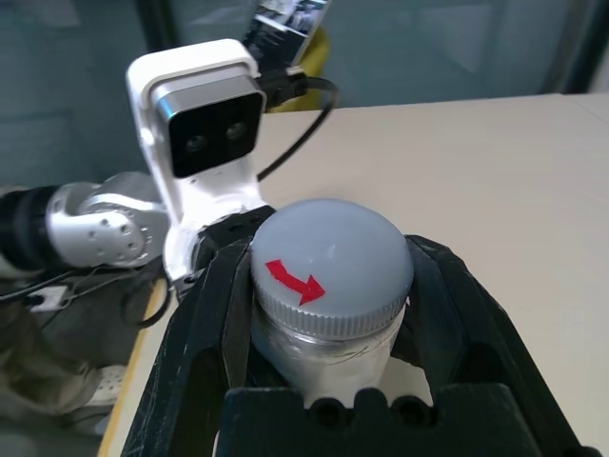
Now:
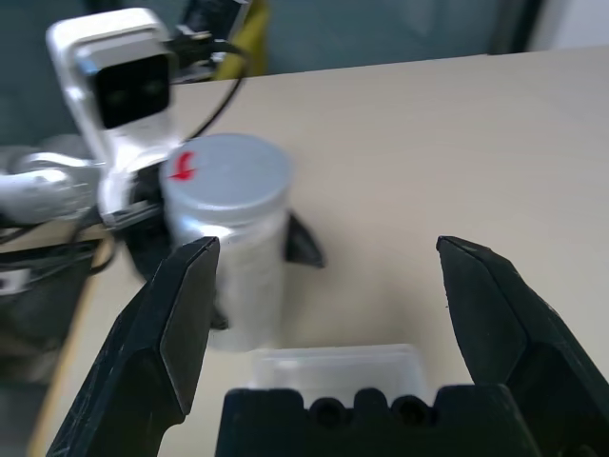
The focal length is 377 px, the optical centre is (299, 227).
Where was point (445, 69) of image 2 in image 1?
[514, 108]
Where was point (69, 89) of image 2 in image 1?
[144, 133]
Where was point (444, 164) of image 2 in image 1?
[526, 216]
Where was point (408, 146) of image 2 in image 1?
[482, 193]
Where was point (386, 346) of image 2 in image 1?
hidden
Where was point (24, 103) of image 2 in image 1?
[79, 125]
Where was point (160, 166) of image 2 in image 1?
[231, 219]
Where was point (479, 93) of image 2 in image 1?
[555, 136]
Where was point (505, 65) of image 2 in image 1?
[582, 106]
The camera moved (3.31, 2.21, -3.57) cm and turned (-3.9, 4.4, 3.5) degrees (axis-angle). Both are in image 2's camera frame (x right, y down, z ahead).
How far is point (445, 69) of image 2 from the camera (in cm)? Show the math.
Same point in image 1: (514, 108)
Lens distortion: small
Corrected for the turn = (514, 108) rotated by (3.9, -4.4, -3.5) degrees = (474, 72)
Disparity in x = 474 − 445 = 29 px
Pixels from centre = 474 − 299 = 175 px
Depth = (focal length × move right − pixels from centre × move ahead) ÷ disparity = (377 × 3.31 − 175 × (-3.57)) ÷ 29 = (1247.87 − (-624.75)) ÷ 29 = 1872.62 ÷ 29 = 64.6 cm
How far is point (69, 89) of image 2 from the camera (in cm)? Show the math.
Same point in image 1: (144, 133)
Lens distortion: small
Corrected for the turn = (144, 133) rotated by (3.9, -4.4, -3.5) degrees = (99, 112)
Disparity in x = 99 − 69 = 30 px
Pixels from centre = 99 − 299 = -200 px
Depth = (focal length × move right − pixels from centre × move ahead) ÷ disparity = (377 × 3.31 − (-200) × (-3.57)) ÷ 30 = (1247.87 − 714) ÷ 30 = 533.87 ÷ 30 = 17.8 cm
